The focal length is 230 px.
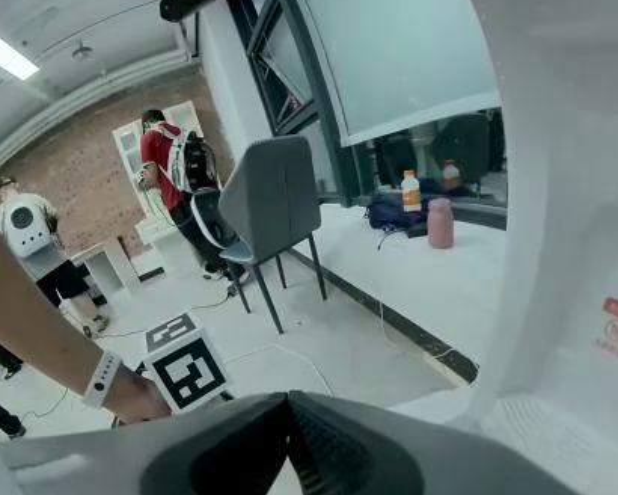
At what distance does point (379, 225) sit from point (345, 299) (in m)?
0.456

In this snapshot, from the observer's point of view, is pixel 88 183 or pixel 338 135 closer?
pixel 338 135

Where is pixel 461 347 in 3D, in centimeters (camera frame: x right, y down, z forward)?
(46.4, 28.2, 57.8)

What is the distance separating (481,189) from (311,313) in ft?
3.228

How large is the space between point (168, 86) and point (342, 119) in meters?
2.636

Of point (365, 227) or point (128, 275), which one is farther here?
point (128, 275)

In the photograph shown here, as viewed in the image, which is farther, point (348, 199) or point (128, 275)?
point (128, 275)

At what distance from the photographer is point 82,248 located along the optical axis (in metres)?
2.252

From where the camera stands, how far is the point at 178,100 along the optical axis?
2457mm

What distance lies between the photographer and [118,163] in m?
2.314

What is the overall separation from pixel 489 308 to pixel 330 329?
25.94 inches

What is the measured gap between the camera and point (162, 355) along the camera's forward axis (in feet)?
0.528

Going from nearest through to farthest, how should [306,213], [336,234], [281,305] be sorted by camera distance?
[306,213] < [336,234] < [281,305]

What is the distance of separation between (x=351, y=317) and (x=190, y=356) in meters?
0.943

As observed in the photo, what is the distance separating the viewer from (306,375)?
778 mm

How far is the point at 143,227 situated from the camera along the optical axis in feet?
6.627

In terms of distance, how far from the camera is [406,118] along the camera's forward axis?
0.906 m

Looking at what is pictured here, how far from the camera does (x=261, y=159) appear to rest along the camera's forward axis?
0.716 m

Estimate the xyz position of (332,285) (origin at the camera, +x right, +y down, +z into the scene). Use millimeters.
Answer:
(140, 226, 1339)

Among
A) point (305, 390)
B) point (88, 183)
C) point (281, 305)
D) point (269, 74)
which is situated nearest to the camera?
point (305, 390)

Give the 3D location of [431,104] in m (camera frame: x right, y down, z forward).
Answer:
(0.471, -0.553, 0.777)

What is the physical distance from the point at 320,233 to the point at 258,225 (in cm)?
52.7

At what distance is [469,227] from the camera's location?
729mm
